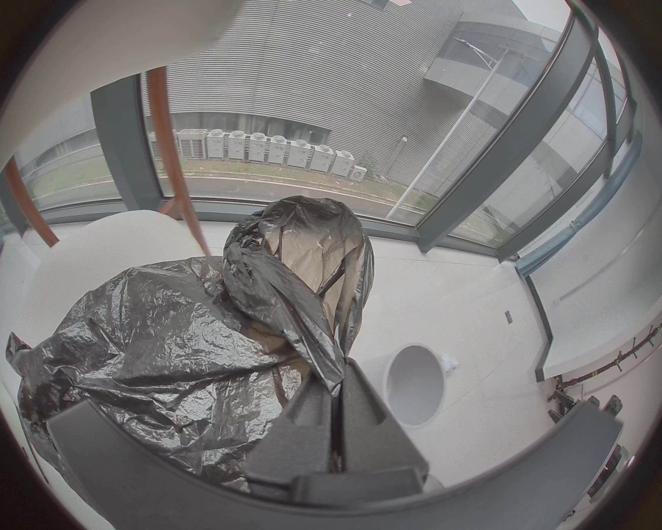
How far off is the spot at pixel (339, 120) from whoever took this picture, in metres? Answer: 0.561 metres
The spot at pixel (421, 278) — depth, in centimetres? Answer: 94.1 centimetres
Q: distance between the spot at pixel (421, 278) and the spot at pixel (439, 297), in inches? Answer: 6.2 inches
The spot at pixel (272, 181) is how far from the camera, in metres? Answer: 0.741 metres
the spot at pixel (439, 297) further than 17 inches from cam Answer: Yes
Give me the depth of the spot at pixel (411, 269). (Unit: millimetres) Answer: 950 millimetres
